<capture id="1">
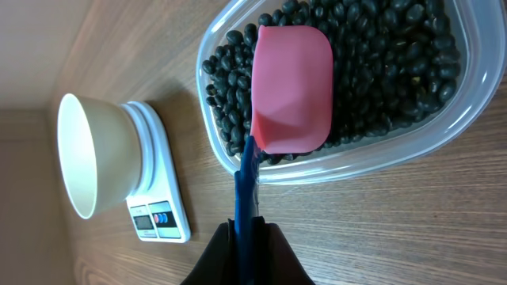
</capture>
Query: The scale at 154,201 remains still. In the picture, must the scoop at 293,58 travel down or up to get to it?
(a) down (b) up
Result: a
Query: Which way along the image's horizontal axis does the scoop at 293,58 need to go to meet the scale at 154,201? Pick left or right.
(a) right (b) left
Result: b
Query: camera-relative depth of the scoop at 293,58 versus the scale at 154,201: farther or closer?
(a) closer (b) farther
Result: a
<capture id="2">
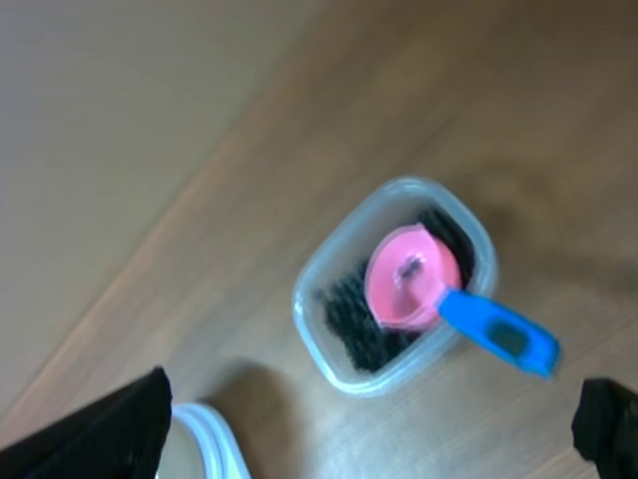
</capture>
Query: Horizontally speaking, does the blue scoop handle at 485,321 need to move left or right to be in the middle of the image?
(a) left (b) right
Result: a
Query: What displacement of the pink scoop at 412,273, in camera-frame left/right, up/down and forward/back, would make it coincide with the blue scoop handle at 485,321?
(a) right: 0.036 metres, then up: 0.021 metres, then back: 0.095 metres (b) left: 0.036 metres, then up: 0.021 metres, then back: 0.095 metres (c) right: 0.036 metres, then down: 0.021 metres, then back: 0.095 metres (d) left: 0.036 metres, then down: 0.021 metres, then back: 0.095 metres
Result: c
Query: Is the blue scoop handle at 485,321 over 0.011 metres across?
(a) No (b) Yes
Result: b
